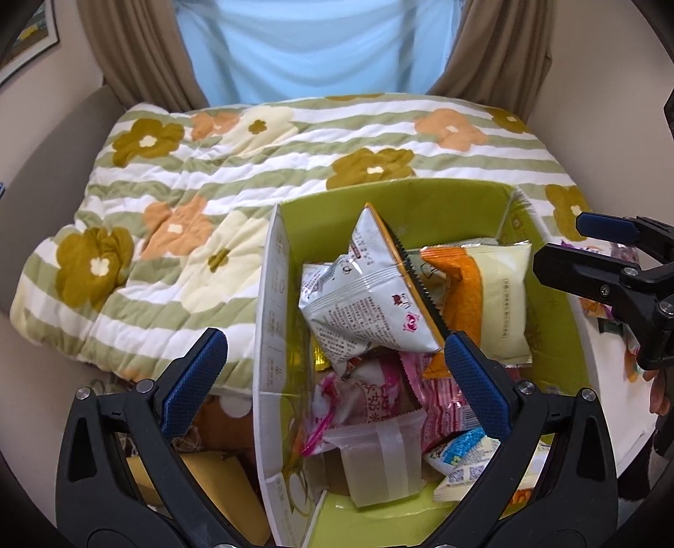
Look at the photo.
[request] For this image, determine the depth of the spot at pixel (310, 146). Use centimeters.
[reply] Around 75.7 cm
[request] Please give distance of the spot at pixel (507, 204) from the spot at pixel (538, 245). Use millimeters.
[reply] Around 59 mm
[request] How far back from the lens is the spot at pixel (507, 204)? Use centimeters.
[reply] Around 22.9 cm
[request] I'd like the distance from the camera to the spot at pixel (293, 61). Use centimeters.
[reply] Around 97.6 cm
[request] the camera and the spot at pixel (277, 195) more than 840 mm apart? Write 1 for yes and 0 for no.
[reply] 0
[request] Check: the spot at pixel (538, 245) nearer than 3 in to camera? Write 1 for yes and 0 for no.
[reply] 0
